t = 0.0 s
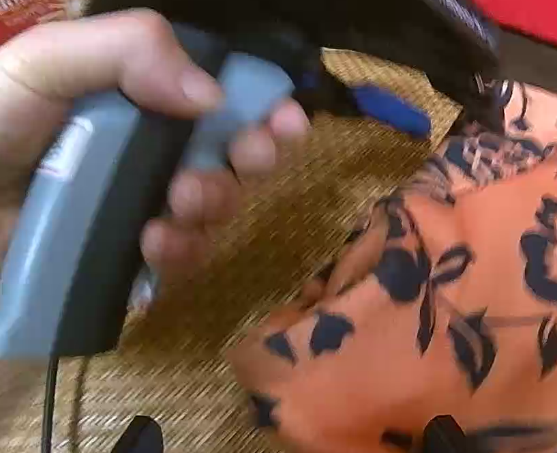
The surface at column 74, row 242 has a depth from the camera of 9.6 cm.
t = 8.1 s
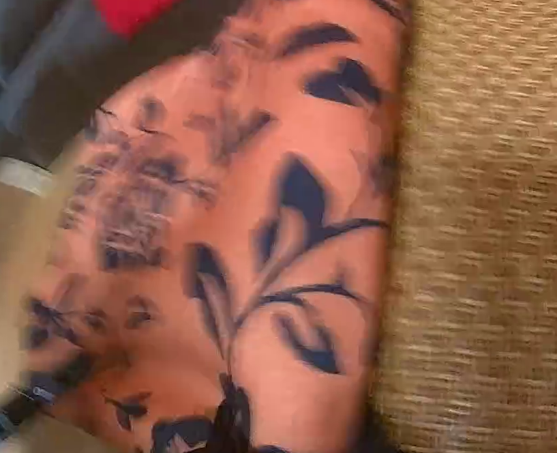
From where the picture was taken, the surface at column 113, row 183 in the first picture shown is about 10.0 cm away.
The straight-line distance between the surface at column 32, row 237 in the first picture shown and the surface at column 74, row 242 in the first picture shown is 1.1 cm.
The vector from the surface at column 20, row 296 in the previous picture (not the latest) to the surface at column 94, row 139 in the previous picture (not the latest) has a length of 4.2 cm.
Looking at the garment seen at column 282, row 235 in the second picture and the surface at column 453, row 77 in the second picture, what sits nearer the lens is the garment seen at column 282, row 235 in the second picture.
